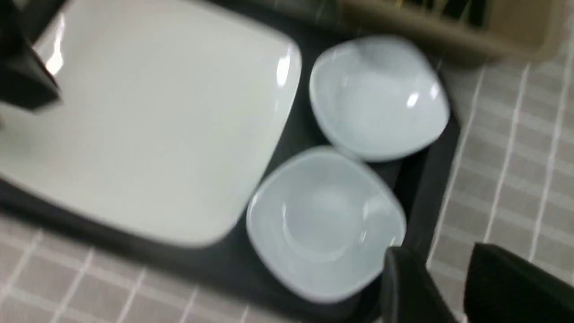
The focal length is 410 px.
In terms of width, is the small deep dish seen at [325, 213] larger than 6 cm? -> Yes.
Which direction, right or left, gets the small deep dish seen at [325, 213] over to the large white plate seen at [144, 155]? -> Left.
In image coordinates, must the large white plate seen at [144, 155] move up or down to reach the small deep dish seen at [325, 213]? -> Down.
